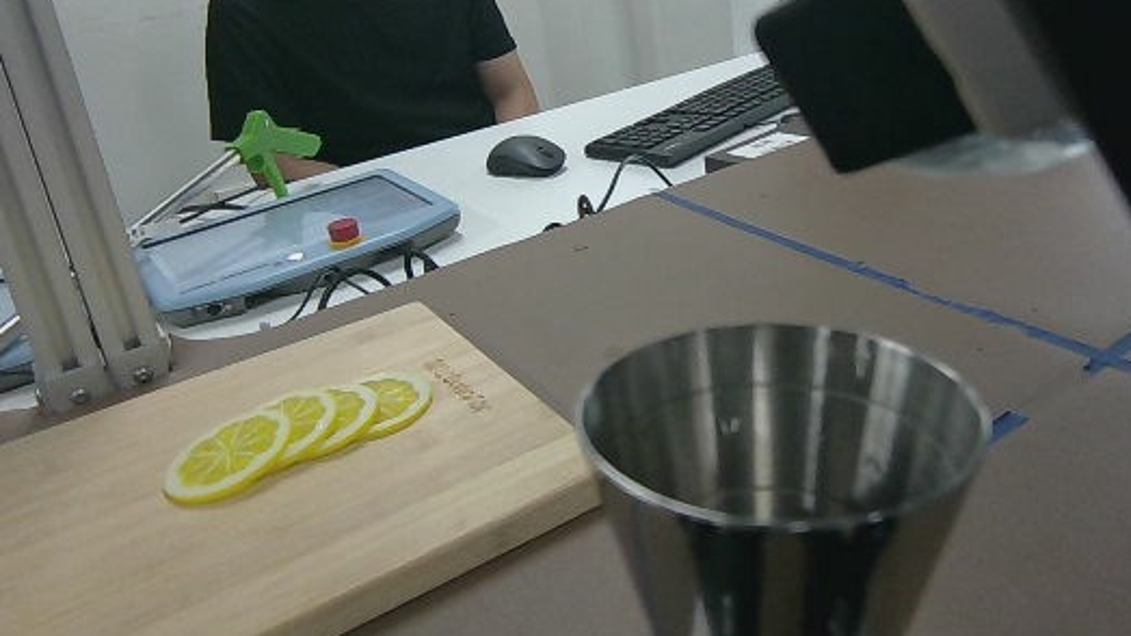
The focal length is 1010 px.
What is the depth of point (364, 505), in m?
0.431
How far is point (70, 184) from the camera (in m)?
0.540
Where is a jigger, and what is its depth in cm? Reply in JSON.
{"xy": [786, 468], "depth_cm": 14.2}
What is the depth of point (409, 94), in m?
1.649
